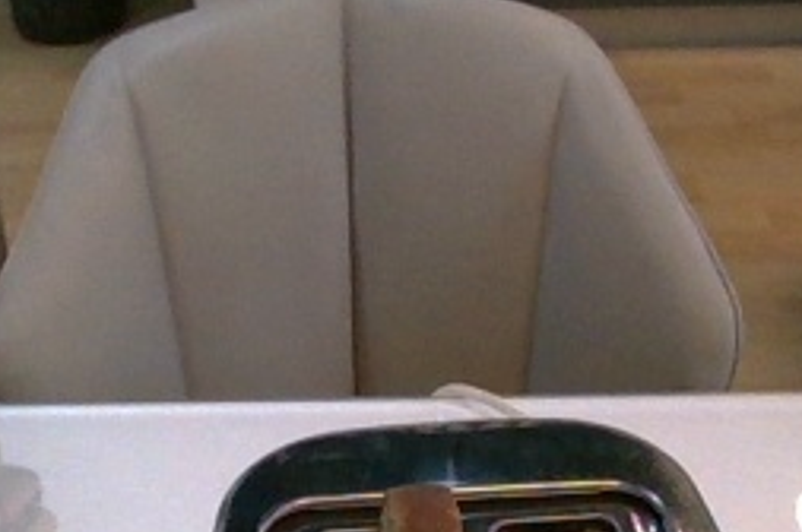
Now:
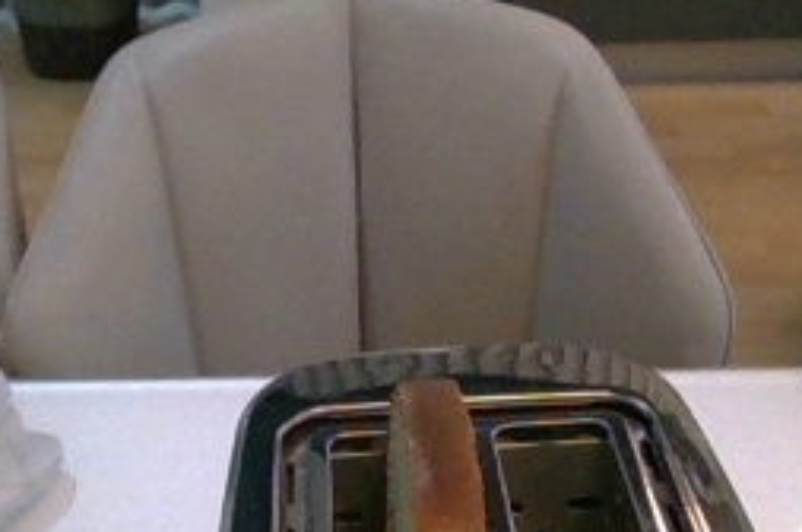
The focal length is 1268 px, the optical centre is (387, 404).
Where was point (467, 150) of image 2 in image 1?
[465, 154]
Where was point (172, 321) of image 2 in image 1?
[158, 338]
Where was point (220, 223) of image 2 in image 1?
[207, 230]
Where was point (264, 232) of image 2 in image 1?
[254, 239]
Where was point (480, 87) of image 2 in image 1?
[478, 88]
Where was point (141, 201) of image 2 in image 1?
[124, 209]
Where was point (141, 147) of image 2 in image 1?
[124, 153]
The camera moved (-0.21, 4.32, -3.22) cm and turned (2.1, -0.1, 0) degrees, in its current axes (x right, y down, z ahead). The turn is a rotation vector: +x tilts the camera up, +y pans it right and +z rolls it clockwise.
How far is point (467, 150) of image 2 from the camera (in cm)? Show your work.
Same point in image 1: (465, 154)
Lens distortion: small
Without the rotation = (465, 154) rotated by (-2.1, 0.1, 0) degrees = (467, 202)
Disparity in y = 202 - 150 = 52 px
Pixels from centre = 202 - 404 = -202 px
Depth = (focal length * move down - pixels from centre * move ahead) / disparity = (1268 * 4.32 - (-202) * (-3.22)) / 52 = (5477.76 - 650.44) / 52 = 4827.32 / 52 = 92.8 cm
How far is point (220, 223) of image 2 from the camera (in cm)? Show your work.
Same point in image 1: (207, 230)
Lens distortion: small
Without the rotation = (207, 230) rotated by (-2.1, 0.1, 0) degrees = (210, 277)
Disparity in y = 277 - 223 = 54 px
Pixels from centre = 277 - 404 = -127 px
Depth = (focal length * move down - pixels from centre * move ahead) / disparity = (1268 * 4.32 - (-127) * (-3.22)) / 54 = (5477.76 - 408.94) / 54 = 5068.82 / 54 = 93.9 cm
